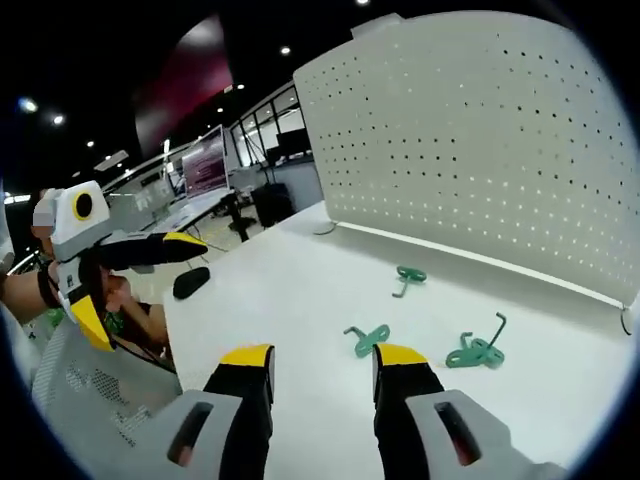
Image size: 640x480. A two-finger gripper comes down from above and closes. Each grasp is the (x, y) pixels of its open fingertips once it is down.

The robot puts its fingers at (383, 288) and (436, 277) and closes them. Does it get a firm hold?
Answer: No

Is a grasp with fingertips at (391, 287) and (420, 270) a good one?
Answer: Yes

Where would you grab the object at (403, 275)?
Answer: [[393, 273], [430, 281]]

